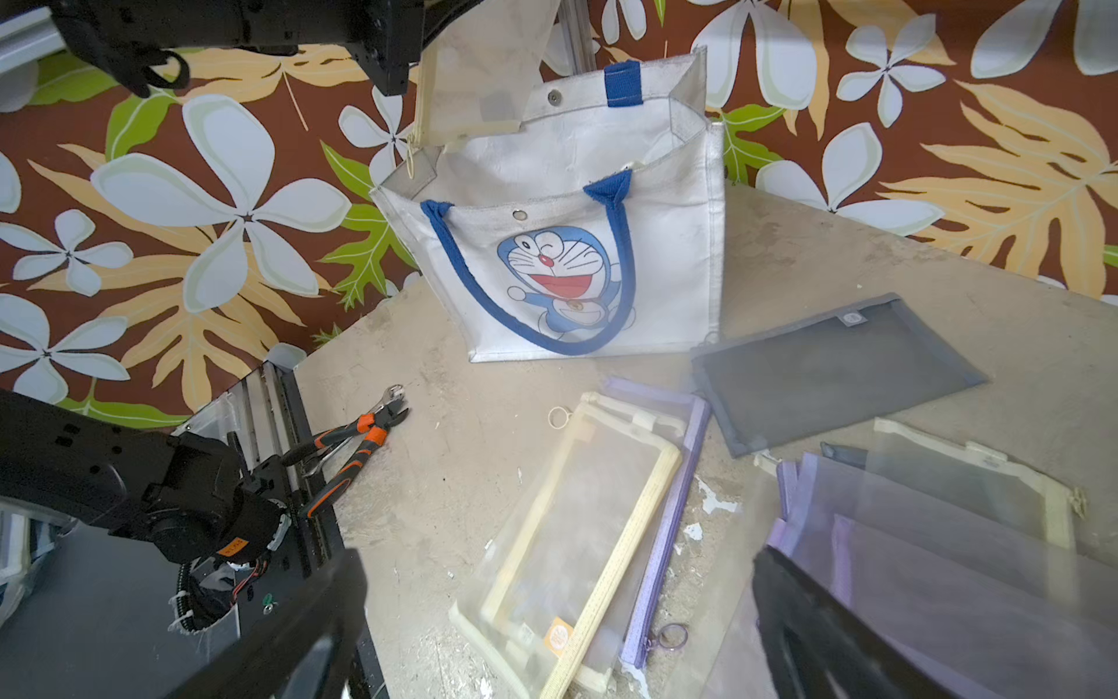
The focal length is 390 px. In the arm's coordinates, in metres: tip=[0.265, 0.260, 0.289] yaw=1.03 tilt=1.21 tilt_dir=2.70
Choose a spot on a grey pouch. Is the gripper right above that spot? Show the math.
Grey pouch: pixel (834, 370)
Going straight down, the gripper lands at: (648, 677)
Error right in the image ≈ 0.217 m
Error up in the image ≈ 0.223 m
Image right, in the arm's axes = (cos(yaw), sin(yaw)) = (cos(1.03), sin(1.03)) = (0.515, 0.857)
Image up, in the arm's axes = (-sin(yaw), cos(yaw)) = (-0.857, 0.515)
Move = error right × image right + error up × image up = 0.217 × (0.515, 0.857) + 0.223 × (-0.857, 0.515) = (-0.079, 0.301) m
Target = tip + move = (0.265, 0.260) + (-0.079, 0.301) = (0.186, 0.561) m
Length of the move = √((-0.079)² + 0.301²) = 0.311 m
Lined up (within 0.02 m)? 0.311 ≥ 0.02, so no
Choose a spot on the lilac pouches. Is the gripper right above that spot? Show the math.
Lilac pouches: pixel (937, 564)
Going straight down, the gripper lands at: (648, 677)
Error right in the image ≈ 0.196 m
Error up in the image ≈ 0.048 m
Image right, in the arm's axes = (cos(yaw), sin(yaw)) = (cos(1.03), sin(1.03)) = (0.515, 0.857)
Image up, in the arm's axes = (-sin(yaw), cos(yaw)) = (-0.857, 0.515)
Move = error right × image right + error up × image up = 0.196 × (0.515, 0.857) + 0.048 × (-0.857, 0.515) = (0.060, 0.193) m
Target = tip + move = (0.265, 0.260) + (0.060, 0.193) = (0.325, 0.453) m
Length of the move = √(0.060² + 0.193²) = 0.202 m
Lined up (within 0.02 m)? 0.202 ≥ 0.02, so no
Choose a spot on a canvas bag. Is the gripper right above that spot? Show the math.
Canvas bag: pixel (665, 199)
Going straight down, the gripper lands at: (648, 677)
Error right in the image ≈ 0.069 m
Error up in the image ≈ 0.266 m
Image right, in the arm's axes = (cos(yaw), sin(yaw)) = (cos(1.03), sin(1.03)) = (0.515, 0.857)
Image up, in the arm's axes = (-sin(yaw), cos(yaw)) = (-0.857, 0.515)
Move = error right × image right + error up × image up = 0.069 × (0.515, 0.857) + 0.266 × (-0.857, 0.515) = (-0.192, 0.196) m
Target = tip + move = (0.265, 0.260) + (-0.192, 0.196) = (0.073, 0.456) m
Length of the move = √((-0.192)² + 0.196²) = 0.274 m
Lined up (within 0.02 m)? 0.274 ≥ 0.02, so no
